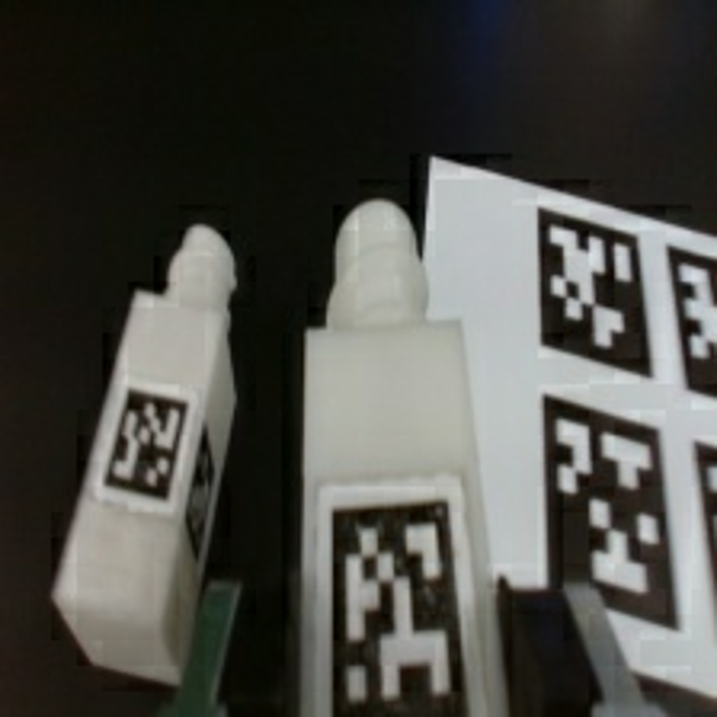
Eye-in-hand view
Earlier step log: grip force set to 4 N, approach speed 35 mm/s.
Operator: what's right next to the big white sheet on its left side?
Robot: A white block-shaped part with a rounded, ridged tip is just left of the sheet.
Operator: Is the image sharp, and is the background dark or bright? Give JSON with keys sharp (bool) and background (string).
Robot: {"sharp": false, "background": "dark"}
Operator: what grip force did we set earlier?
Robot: 4 N
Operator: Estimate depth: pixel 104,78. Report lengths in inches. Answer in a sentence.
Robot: From the viewpoint of this photo, pixel 104,78 is 10.1 in away.
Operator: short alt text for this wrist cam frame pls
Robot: Two white tagged parts near a marker sheet
